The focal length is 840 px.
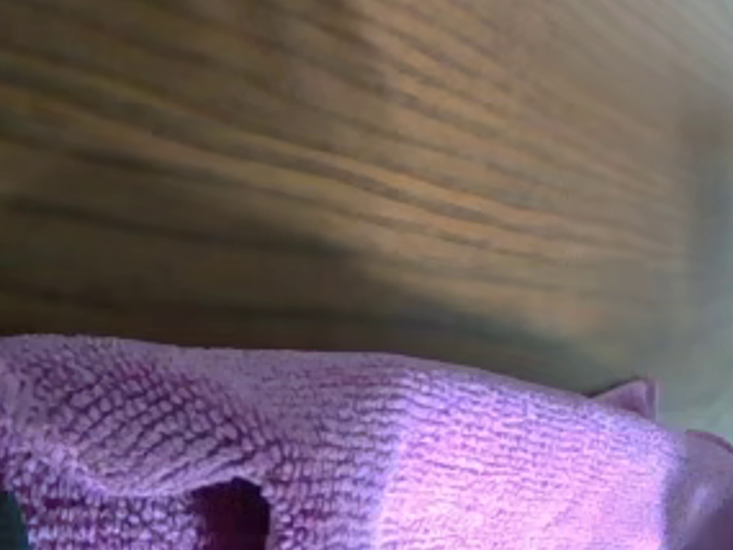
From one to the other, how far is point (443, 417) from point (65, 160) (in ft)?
0.244

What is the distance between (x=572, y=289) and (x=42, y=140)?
0.181m

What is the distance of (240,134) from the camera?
0.137 metres

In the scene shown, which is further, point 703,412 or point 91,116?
point 703,412

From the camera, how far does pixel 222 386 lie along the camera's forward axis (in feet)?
0.351

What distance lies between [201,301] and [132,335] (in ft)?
0.045

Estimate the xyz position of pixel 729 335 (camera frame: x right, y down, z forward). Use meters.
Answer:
(0.187, 0.031, 0.422)

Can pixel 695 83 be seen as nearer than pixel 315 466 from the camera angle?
No

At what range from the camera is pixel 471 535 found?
0.547 feet

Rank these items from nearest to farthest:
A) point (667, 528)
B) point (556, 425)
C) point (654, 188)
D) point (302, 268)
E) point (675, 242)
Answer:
point (302, 268), point (556, 425), point (667, 528), point (654, 188), point (675, 242)

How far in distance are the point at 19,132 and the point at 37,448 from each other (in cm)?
4.0

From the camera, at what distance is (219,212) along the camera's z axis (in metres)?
0.136

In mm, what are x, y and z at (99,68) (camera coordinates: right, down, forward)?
(-37, -29, 115)

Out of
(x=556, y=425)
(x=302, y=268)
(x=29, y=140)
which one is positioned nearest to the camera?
(x=29, y=140)

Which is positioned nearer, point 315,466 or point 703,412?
point 315,466

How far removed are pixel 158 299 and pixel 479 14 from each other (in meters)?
0.109

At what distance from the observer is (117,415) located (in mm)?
97

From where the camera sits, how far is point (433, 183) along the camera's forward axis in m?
0.185

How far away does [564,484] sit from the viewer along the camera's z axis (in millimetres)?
195

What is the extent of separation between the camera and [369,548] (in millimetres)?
130

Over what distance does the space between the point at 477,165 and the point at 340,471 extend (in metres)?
0.101

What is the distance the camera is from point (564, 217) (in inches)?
9.61

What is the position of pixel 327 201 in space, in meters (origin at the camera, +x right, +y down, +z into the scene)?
(-0.007, -0.014, 0.158)
